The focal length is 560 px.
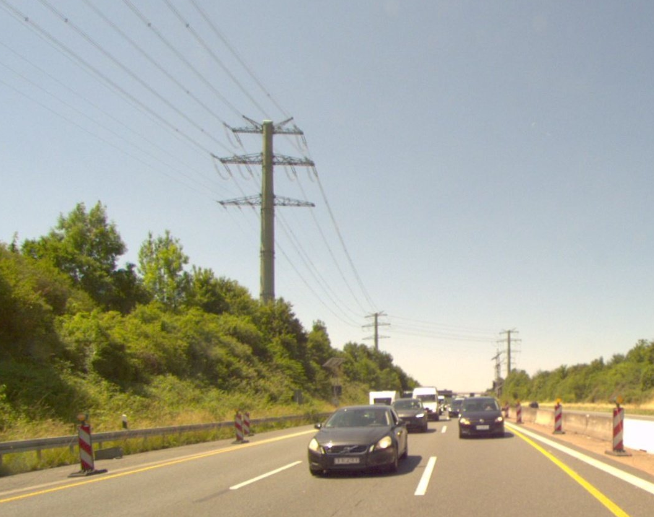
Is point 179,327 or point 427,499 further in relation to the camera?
point 179,327

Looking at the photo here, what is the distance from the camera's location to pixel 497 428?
19.9 meters

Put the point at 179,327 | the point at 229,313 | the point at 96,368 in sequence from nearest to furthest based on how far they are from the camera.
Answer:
the point at 96,368 < the point at 179,327 < the point at 229,313

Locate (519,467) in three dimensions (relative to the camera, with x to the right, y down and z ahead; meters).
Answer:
(4.24, 4.58, 11.62)

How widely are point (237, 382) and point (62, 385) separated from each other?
18171 millimetres

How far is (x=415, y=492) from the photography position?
929 centimetres

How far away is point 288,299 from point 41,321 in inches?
1756

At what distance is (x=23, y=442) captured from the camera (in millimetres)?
17569

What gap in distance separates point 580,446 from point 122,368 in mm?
23576

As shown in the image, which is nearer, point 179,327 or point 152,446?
point 152,446

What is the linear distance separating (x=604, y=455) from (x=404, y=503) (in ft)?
24.1

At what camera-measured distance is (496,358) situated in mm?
66822

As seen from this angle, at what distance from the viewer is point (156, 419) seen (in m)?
28.7

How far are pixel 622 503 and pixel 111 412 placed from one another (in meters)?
23.8

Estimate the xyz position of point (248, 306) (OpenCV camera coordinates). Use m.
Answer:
(-7.32, 5.15, 62.77)

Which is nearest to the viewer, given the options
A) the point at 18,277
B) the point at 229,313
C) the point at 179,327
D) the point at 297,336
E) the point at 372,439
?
the point at 372,439

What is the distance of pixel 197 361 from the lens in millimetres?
41018

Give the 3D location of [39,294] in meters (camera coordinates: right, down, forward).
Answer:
(-11.83, 2.04, 29.45)

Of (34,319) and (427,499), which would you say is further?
(34,319)

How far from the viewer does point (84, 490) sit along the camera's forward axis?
12676 millimetres

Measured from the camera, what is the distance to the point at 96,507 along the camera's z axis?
409 inches

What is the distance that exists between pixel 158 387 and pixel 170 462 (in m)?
16.4

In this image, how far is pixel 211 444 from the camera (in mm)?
25224
